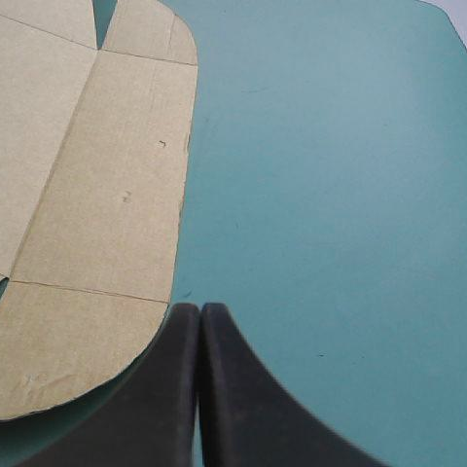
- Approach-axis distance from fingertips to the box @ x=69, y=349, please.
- approximately 11.9 centimeters
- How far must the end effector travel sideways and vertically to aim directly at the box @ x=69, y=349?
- left: 7.0 centimeters and down: 9.3 centimeters
